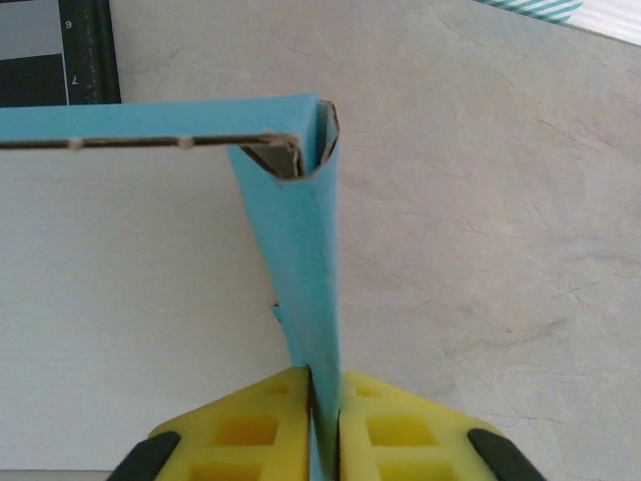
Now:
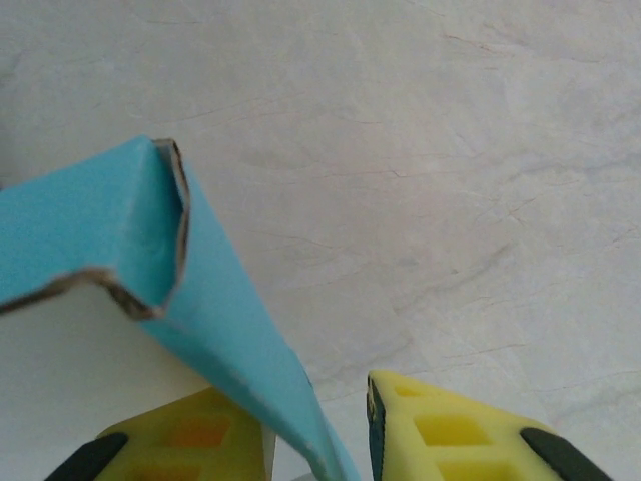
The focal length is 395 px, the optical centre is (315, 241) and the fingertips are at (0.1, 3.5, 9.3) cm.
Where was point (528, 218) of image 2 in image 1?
[588, 300]
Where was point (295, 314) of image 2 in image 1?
[352, 329]
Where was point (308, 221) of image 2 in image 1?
[383, 248]
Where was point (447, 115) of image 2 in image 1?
[527, 188]
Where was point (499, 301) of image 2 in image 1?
[546, 371]
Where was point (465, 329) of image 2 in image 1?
[508, 389]
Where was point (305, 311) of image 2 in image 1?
[362, 329]
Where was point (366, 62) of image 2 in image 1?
[464, 125]
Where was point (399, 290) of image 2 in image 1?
[452, 333]
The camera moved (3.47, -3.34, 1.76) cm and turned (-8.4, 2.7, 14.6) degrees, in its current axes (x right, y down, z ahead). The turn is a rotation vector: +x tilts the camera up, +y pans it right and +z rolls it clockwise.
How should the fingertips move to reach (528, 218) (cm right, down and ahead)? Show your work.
Match in image 1: (588, 300)
Lens distortion: small
Without the rotation = (588, 300) rotated by (8.4, -2.7, -14.6) degrees = (560, 175)
Disparity in y = 175 - 218 = -43 px
Pixels from centre = 175 - 241 = -66 px
Depth = (focal length · move down - pixels from centre · move ahead) / disparity = (395 · (-3.34) - (-66) · 1.76) / (-43) = (-1319.3 - (-116.16)) / (-43) = -1203.14 / (-43) = 28.0 cm
Right of the camera ≈ 15.3 cm
Down from the camera ≈ -1.6 cm
From the fingertips = (right, down, depth) - fingertips = (15.3, -1.6, 28.0) - (0.1, 3.5, 9.3) = (15.2, -5.1, 18.7) cm
Would closing now pinch that exact spot? no
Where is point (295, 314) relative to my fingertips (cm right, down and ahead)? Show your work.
Match in image 1: (352, 329)
Lens distortion: small
Without the rotation = (352, 329) rotated by (8.4, -2.7, -14.6) degrees = (346, 261)
Disparity in y = 261 - 314 = -53 px
Pixels from centre = 261 - 241 = 20 px
Depth = (focal length · move down - pixels from centre · move ahead) / disparity = (395 · (-3.34) - 20 · 1.76) / (-53) = (-1319.3 - 35.2) / (-53) = -1354.5 / (-53) = 25.6 cm
Right of the camera = (x - centre x) · depth / focal length = (295 - 315) · 25.6 / 395 = -1.3 cm
Down from the camera = (y - centre y) · depth / focal length = (314 - 241) · 25.6 / 395 = 4.7 cm
From the fingertips = (right, down, depth) - fingertips = (-1.3, 4.7, 25.6) - (0.1, 3.5, 9.3) = (-1.4, 1.2, 16.3) cm
Would closing now pinch that exact spot? no
